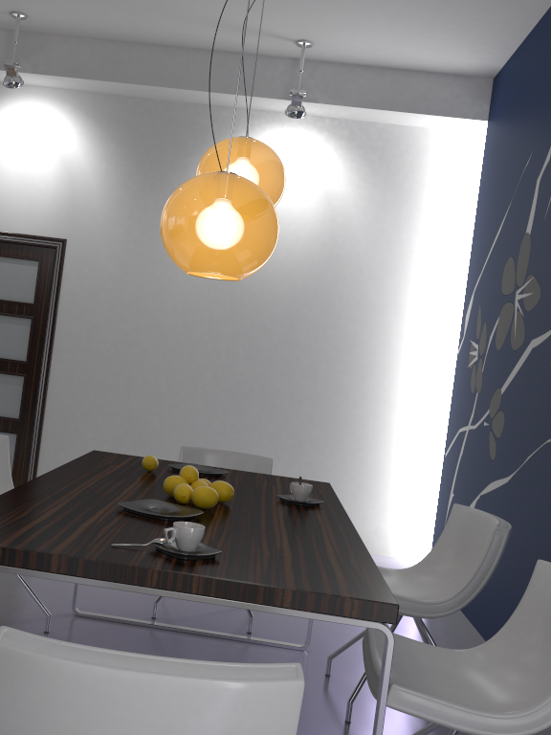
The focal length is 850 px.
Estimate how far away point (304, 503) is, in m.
3.218
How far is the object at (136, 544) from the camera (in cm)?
213.8
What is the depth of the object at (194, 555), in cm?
215.0
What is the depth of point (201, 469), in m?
3.727
